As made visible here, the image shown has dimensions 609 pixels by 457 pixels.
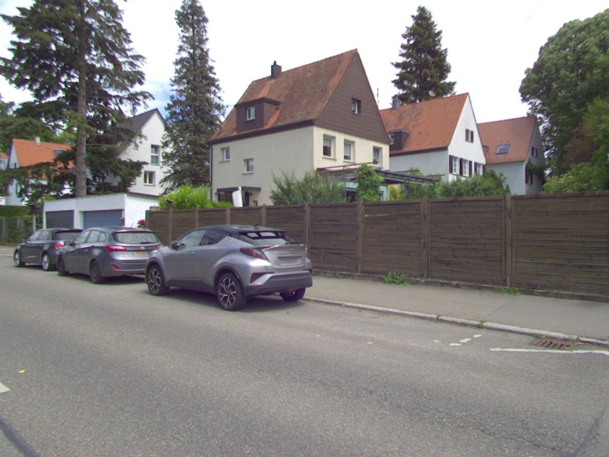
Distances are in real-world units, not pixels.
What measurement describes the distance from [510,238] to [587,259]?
4.49 ft

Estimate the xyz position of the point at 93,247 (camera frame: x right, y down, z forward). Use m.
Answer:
(-5.63, 0.49, 12.24)

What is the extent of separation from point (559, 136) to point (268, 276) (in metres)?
42.5

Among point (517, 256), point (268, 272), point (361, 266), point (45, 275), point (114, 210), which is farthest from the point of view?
point (114, 210)

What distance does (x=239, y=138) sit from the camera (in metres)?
28.0

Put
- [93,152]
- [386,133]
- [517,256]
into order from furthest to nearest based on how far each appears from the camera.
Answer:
[93,152], [386,133], [517,256]

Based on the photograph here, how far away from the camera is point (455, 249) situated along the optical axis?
32.0 feet

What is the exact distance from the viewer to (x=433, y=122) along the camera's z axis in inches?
1433

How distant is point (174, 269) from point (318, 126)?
16.4 metres

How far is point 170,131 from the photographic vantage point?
36526 millimetres

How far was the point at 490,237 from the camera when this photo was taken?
30.3 ft

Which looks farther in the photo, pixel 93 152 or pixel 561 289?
pixel 93 152

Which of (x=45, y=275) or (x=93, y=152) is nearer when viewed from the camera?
(x=45, y=275)

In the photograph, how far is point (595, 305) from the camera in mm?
7637

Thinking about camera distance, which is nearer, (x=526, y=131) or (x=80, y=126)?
(x=80, y=126)

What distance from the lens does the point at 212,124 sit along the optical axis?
1396 inches

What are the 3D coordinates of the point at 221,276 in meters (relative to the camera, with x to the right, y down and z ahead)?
(-1.55, 0.87, 8.51)

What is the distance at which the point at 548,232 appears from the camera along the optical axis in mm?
8482

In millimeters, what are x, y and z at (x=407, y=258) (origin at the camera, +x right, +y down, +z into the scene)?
(2447, 680, 10594)

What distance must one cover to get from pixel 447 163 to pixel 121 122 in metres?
26.2

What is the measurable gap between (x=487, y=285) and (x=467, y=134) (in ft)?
97.5

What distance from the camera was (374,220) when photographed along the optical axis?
36.9 feet

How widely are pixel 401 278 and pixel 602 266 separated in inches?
162
